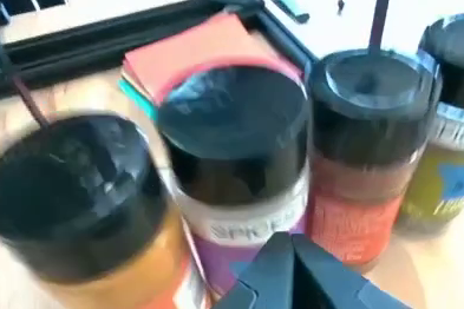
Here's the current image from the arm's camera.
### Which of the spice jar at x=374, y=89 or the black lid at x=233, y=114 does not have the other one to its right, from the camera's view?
the spice jar

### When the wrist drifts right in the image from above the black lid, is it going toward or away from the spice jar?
toward

